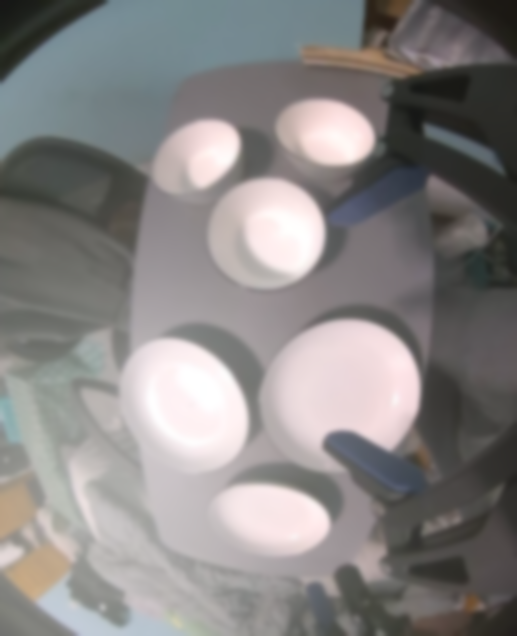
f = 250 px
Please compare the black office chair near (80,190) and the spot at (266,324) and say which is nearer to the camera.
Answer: the spot at (266,324)
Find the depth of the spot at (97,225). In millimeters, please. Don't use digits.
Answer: three hundred fifty millimetres
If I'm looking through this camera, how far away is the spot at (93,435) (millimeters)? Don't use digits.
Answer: three hundred ninety-eight millimetres
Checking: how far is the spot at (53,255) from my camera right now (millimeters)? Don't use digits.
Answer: three hundred eight millimetres
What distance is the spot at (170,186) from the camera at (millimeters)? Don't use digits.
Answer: two hundred thirty-nine millimetres
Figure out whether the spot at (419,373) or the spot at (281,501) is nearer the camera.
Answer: the spot at (419,373)
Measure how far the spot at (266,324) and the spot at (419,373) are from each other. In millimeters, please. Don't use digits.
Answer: one hundred sixty-three millimetres
